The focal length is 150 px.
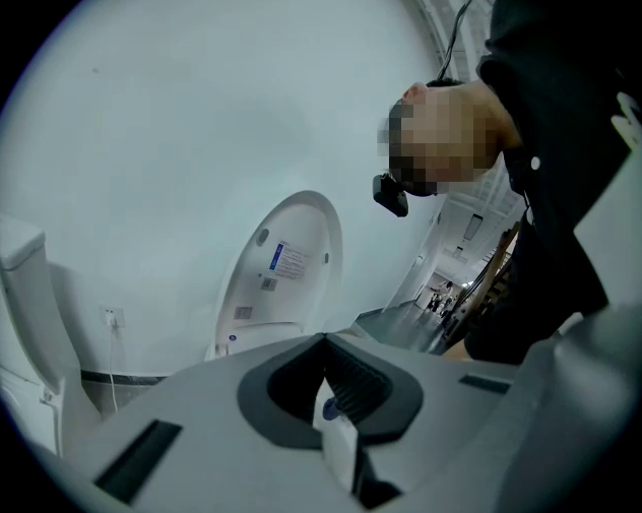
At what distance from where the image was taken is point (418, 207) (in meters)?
1.219

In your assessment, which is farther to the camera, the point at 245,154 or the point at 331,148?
the point at 331,148

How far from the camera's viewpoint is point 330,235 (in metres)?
0.548

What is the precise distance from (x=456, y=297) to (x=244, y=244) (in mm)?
5384

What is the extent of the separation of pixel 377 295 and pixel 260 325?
135.7cm

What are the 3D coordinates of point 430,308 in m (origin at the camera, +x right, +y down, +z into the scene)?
(3.622, 1.715, 4.310)

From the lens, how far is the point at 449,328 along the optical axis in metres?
2.374

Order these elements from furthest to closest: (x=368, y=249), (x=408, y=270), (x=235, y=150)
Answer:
1. (x=408, y=270)
2. (x=368, y=249)
3. (x=235, y=150)

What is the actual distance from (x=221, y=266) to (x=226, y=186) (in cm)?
20.7

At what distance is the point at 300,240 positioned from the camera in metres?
0.471

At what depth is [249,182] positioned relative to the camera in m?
0.339

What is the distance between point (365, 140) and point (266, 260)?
22.79 inches

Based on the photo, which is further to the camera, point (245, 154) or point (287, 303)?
point (287, 303)

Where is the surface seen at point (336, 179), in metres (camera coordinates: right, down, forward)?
(0.056, -0.277, 0.514)

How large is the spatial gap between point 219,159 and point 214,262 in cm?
25.1

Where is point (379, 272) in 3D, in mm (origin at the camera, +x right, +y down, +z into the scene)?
(497, 138, 1254)

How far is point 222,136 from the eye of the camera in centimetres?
25.5

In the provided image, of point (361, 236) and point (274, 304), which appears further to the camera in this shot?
point (361, 236)

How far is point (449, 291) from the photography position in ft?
13.287

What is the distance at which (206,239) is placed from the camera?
1.056 ft

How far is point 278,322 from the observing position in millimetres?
508

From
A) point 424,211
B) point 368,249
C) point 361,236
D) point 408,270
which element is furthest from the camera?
point 408,270

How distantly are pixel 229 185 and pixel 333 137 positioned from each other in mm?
356
